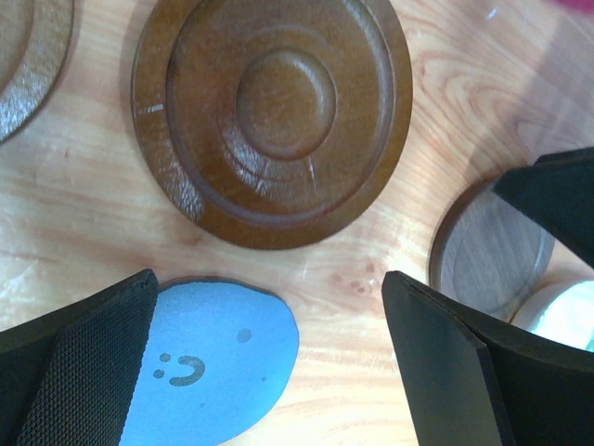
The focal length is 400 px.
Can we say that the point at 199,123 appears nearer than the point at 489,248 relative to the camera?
Yes

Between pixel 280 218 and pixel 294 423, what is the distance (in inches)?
4.42

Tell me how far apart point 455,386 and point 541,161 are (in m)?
0.173

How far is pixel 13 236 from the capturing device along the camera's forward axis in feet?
0.407

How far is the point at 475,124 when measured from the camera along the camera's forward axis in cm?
20.3

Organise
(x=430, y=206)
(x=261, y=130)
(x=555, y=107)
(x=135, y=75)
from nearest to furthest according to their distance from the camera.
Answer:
(x=135, y=75), (x=261, y=130), (x=430, y=206), (x=555, y=107)

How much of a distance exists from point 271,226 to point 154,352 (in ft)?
0.227

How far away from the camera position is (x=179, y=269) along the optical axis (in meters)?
0.153

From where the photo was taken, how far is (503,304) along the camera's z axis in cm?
24.8

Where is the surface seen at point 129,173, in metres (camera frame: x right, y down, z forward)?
(-0.059, -0.017, 0.136)

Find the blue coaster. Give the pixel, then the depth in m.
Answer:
(225, 358), 0.171 m

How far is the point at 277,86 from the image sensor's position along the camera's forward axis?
5.76 inches

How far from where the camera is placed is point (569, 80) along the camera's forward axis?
225mm

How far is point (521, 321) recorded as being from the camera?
0.832 feet

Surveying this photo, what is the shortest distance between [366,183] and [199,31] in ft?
0.284

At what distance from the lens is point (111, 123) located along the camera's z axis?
129mm

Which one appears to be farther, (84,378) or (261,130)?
(261,130)

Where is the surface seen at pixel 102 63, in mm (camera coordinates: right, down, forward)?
(-62, -51, 123)
